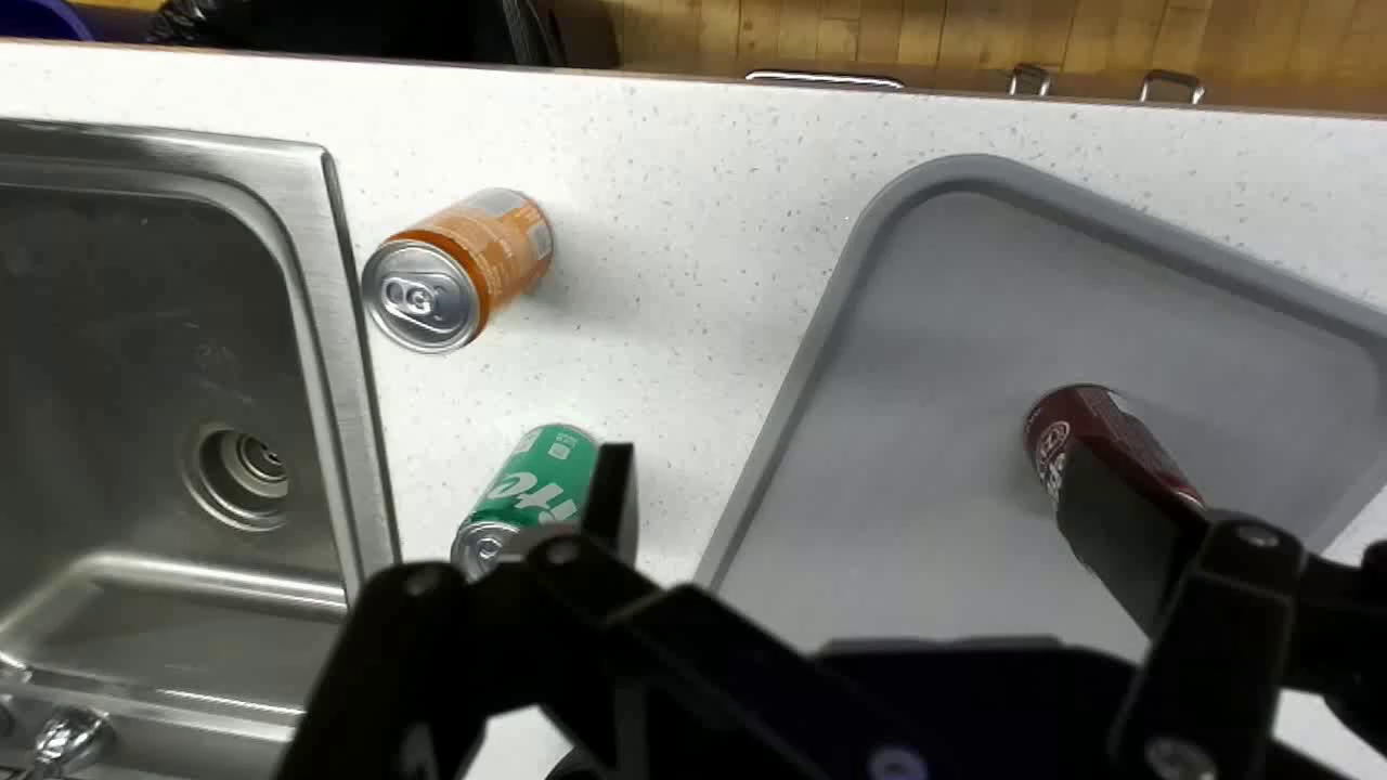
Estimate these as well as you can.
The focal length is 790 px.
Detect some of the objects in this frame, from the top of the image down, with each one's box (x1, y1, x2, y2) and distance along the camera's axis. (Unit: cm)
- stainless steel sink: [0, 121, 398, 780]; 73.5 cm
- gray tray: [698, 156, 1387, 656]; 46.7 cm
- orange soda can: [361, 188, 554, 353]; 34.2 cm
- dark red soda can: [1022, 385, 1205, 510]; 40.1 cm
- green soda can: [451, 424, 597, 582]; 42.7 cm

